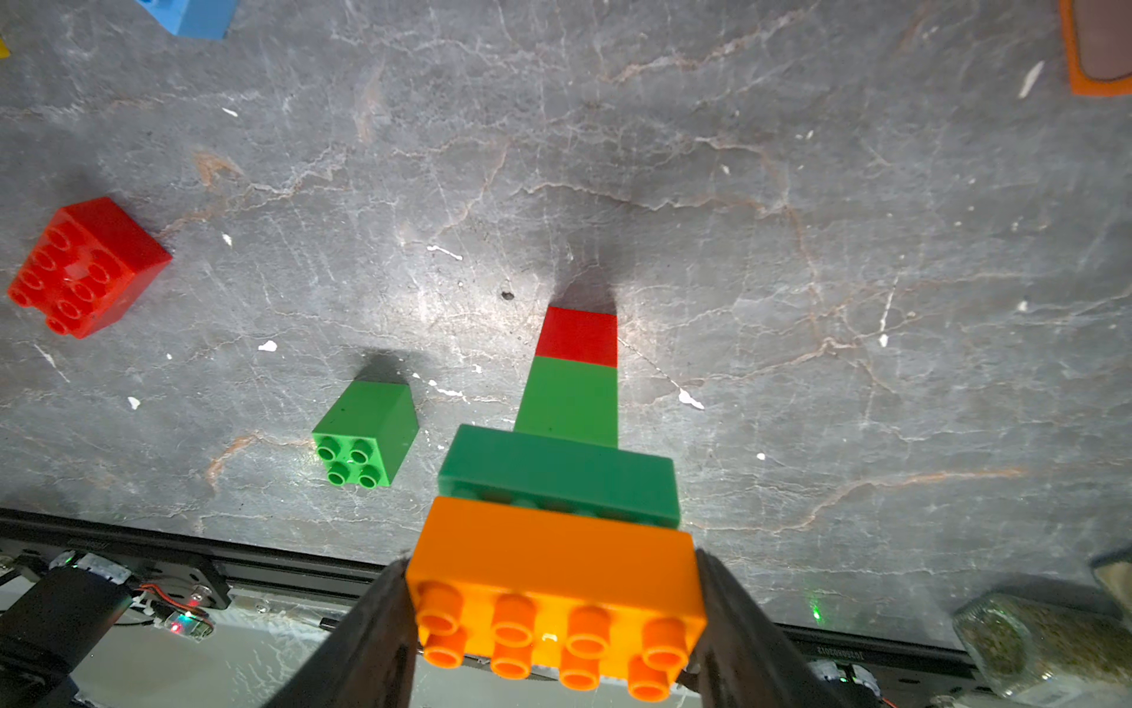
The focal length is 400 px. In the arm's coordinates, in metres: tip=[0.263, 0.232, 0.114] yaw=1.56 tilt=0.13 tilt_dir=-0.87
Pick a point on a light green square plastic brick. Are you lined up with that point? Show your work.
Light green square plastic brick: at (569, 399)
Going straight down, the gripper lands at: (557, 579)
Gap right in the image ~ -0.001 m
Gap up in the image ~ 0.010 m
Image right, in the arm's axes = (cos(yaw), sin(yaw)) = (cos(1.56), sin(1.56)) = (0.011, 1.000)
Image up, in the arm's axes = (-sin(yaw), cos(yaw)) = (-1.000, 0.011)
Move = gap right * image right + gap up * image up = -0.001 * (0.011, 1.000) + 0.010 * (-1.000, 0.011) = (-0.010, -0.001) m
Target = tip + move = (0.263, 0.232) + (-0.010, -0.001) = (0.253, 0.231) m
Length of the move = sqrt((-0.010)**2 + (-0.001)**2) = 0.010 m
Lined up (within 0.02 m)? 0.010 < 0.02, so yes
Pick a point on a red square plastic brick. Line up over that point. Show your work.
Red square plastic brick: at (578, 334)
Going straight down, the gripper lands at: (557, 579)
Gap right in the image ~ 0.000 m
Gap up in the image ~ 0.014 m
Image right, in the arm's axes = (cos(yaw), sin(yaw)) = (cos(1.56), sin(1.56)) = (0.011, 1.000)
Image up, in the arm's axes = (-sin(yaw), cos(yaw)) = (-1.000, 0.011)
Move = gap right * image right + gap up * image up = 0.000 * (0.011, 1.000) + 0.014 * (-1.000, 0.011) = (-0.014, 0.000) m
Target = tip + move = (0.263, 0.232) + (-0.014, 0.000) = (0.249, 0.232) m
Length of the move = sqrt((-0.014)**2 + 0.000**2) = 0.014 m
Lined up before moving (within 0.02 m)? 0.014 < 0.02, so yes
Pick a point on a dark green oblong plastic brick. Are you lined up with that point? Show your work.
Dark green oblong plastic brick: at (556, 474)
Going straight down, the gripper lands at: (557, 579)
Gap right in the image ~ -0.002 m
Gap up in the image ~ 0.012 m
Image right, in the arm's axes = (cos(yaw), sin(yaw)) = (cos(1.56), sin(1.56)) = (0.011, 1.000)
Image up, in the arm's axes = (-sin(yaw), cos(yaw)) = (-1.000, 0.011)
Move = gap right * image right + gap up * image up = -0.002 * (0.011, 1.000) + 0.012 * (-1.000, 0.011) = (-0.012, -0.002) m
Target = tip + move = (0.263, 0.232) + (-0.012, -0.002) = (0.251, 0.230) m
Length of the move = sqrt((-0.012)**2 + (-0.002)**2) = 0.012 m
Lined up (within 0.02 m)? 0.012 < 0.02, so yes
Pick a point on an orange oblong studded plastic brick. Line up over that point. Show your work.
Orange oblong studded plastic brick: at (551, 570)
Going straight down, the gripper lands at: (557, 579)
Gap right in the image ~ -0.001 m
Gap up in the image ~ 0.011 m
Image right, in the arm's axes = (cos(yaw), sin(yaw)) = (cos(1.56), sin(1.56)) = (0.011, 1.000)
Image up, in the arm's axes = (-sin(yaw), cos(yaw)) = (-1.000, 0.011)
Move = gap right * image right + gap up * image up = -0.001 * (0.011, 1.000) + 0.011 * (-1.000, 0.011) = (-0.011, -0.001) m
Target = tip + move = (0.263, 0.232) + (-0.011, -0.001) = (0.252, 0.231) m
Length of the move = sqrt((-0.011)**2 + (-0.001)**2) = 0.011 m
Lined up before moving (within 0.02 m)? 0.011 < 0.02, so yes
